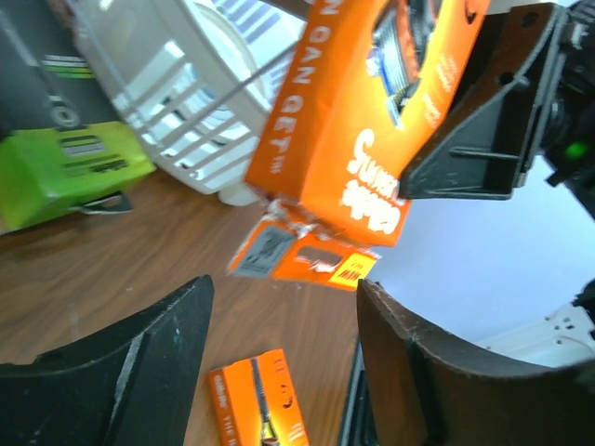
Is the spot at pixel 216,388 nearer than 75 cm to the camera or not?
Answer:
yes
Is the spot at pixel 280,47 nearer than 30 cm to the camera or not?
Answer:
no
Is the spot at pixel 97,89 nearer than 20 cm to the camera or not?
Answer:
no
